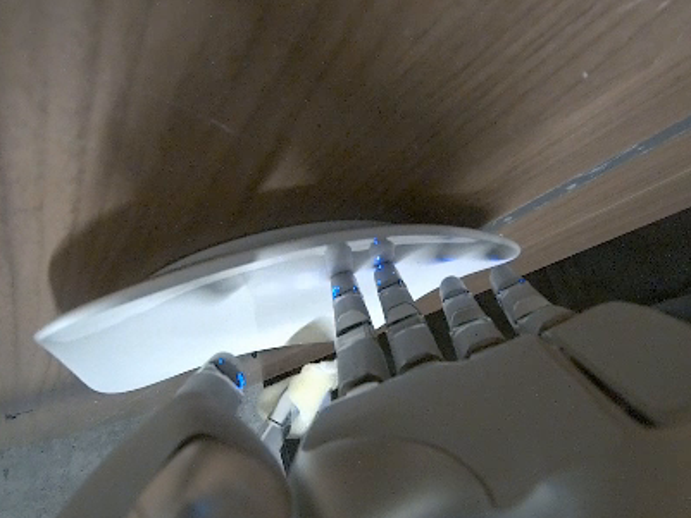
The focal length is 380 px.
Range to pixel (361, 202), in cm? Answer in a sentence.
The z-distance from the camera to pixel (361, 202) is 15.0 centimeters.
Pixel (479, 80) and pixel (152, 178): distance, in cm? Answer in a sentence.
The straight-line distance between pixel (479, 80) and pixel (152, 178) is 9.5 centimeters.
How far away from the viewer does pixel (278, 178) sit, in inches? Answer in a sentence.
From the lens, pixel (278, 178) is about 5.0 inches away.
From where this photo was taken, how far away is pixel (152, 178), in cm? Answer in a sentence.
The camera is separated from pixel (152, 178) by 11.1 centimeters.
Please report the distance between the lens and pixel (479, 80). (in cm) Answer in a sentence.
The depth of pixel (479, 80) is 10.5 centimeters.
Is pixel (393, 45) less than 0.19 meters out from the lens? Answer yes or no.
Yes.
